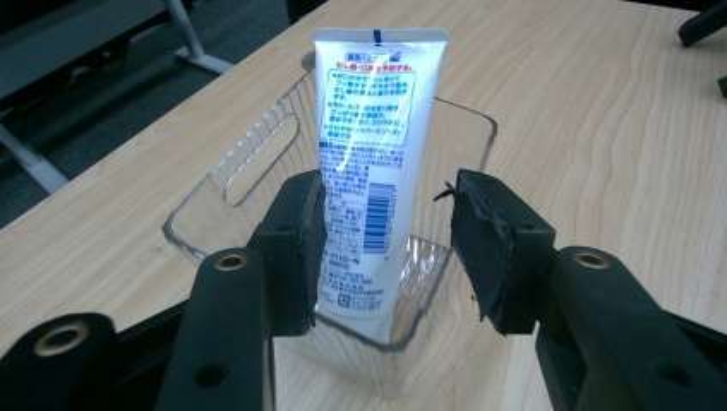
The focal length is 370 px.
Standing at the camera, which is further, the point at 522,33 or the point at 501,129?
the point at 522,33

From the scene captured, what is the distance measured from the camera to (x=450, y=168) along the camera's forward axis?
185 mm

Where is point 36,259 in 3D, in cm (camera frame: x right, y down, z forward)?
(-23.5, 3.9, 26.5)

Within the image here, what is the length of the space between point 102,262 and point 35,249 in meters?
0.060

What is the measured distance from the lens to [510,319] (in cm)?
8.2

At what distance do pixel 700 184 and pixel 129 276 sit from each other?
0.399 metres

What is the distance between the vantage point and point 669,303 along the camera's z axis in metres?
0.209

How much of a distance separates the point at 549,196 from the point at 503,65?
0.163 meters

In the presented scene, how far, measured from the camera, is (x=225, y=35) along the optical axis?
5.850 feet

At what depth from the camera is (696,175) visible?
0.263m

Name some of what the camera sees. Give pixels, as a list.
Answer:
- clear bin (258, 161)
- tube (369, 172)

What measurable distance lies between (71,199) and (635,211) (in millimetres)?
423

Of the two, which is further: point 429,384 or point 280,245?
point 429,384

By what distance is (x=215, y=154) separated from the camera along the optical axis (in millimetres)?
318

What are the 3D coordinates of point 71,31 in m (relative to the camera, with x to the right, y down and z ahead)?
(-0.991, -0.591, 1.250)

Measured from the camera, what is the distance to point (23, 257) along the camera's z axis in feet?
0.876

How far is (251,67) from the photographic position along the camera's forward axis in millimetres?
399

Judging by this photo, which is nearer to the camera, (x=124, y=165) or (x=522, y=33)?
(x=124, y=165)
